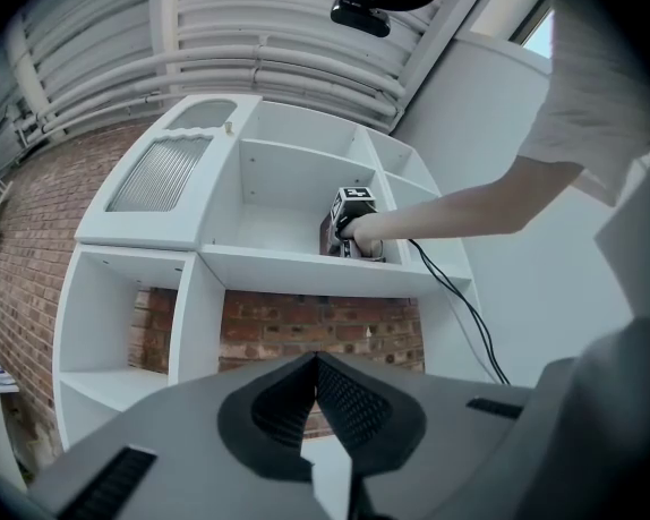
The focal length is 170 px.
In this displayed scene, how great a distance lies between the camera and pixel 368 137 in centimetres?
57.0

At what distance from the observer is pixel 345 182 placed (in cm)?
51.2

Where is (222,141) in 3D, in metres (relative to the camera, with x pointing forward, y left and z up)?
(0.311, 0.230, 0.278)

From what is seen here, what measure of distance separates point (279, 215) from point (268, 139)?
36.3 cm

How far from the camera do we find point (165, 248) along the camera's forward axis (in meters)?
0.201

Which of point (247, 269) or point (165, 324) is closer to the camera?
point (247, 269)

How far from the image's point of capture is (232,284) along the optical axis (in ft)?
1.289

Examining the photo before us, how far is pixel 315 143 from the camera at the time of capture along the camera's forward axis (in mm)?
659

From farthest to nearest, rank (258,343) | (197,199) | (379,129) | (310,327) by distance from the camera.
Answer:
(379,129) > (310,327) > (258,343) > (197,199)

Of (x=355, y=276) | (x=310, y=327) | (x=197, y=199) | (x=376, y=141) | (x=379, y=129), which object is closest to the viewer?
(x=197, y=199)

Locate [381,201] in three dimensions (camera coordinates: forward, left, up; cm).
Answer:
(44.3, -15.2, 15.9)

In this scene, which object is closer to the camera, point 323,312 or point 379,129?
point 323,312

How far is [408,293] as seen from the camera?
0.572 m

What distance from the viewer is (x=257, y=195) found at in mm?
527

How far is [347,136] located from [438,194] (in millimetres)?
435

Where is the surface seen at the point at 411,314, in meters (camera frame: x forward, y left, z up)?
(0.683, -0.377, -0.232)

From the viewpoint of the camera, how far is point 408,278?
39.0cm

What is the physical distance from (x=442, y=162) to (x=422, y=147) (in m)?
0.231

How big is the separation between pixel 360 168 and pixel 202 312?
1.727 ft

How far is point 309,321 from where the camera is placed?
53.5 cm

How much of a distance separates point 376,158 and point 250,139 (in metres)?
0.384

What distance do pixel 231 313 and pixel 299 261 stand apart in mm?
345

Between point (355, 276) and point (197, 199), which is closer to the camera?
point (197, 199)
